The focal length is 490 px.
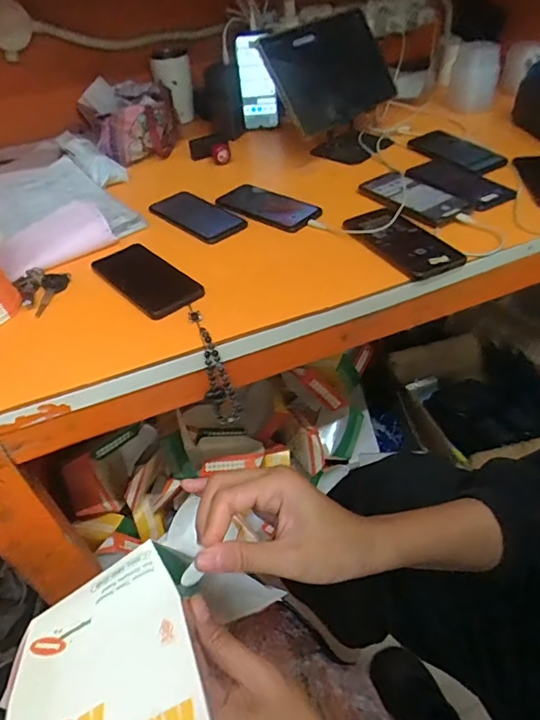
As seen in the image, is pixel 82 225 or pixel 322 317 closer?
pixel 322 317

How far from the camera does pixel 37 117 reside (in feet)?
3.80

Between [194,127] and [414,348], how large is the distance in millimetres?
699

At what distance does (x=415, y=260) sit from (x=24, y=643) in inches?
21.02

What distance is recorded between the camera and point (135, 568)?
11.66 inches

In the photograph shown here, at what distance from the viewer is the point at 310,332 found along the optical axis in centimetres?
58.3

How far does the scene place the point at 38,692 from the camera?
0.26 metres

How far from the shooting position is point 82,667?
261 millimetres

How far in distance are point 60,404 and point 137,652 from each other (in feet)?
1.01

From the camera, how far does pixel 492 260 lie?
62.8 centimetres

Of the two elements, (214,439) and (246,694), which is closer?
(246,694)

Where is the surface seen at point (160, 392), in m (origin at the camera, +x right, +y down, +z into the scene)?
(-0.122, 0.036, 0.554)

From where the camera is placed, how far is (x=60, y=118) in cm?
117.0

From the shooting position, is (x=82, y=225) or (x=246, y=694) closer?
(x=246, y=694)

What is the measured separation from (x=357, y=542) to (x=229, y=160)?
785 mm

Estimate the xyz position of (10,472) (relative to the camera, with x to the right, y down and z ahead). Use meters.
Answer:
(-0.282, 0.122, 0.538)

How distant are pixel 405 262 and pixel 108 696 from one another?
52.6 cm

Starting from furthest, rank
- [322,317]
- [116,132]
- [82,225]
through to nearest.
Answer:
[116,132]
[82,225]
[322,317]

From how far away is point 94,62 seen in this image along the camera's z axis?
39.82 inches

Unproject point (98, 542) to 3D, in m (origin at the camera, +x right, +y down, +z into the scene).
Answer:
(-0.297, 0.316, 0.857)

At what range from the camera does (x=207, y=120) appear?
104.6cm

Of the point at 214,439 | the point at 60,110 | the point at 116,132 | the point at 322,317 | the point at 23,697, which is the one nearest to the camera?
the point at 23,697

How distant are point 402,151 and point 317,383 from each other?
434mm
